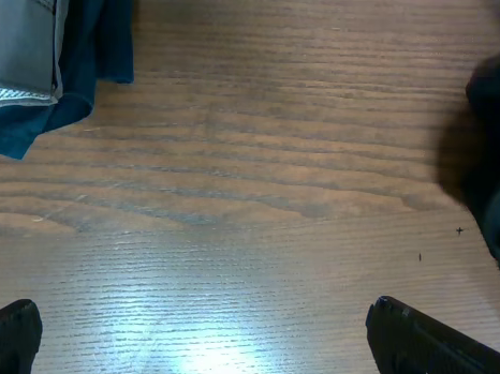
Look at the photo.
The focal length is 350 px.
[request] does the gripper's pointing line pass within 4.7 cm of the navy garment near (1, 130)
Yes or no?
[reply] No.
[request] Determine the axial distance between the fingertips and the navy garment near (1, 130). Use cm.
[reply] 10.4
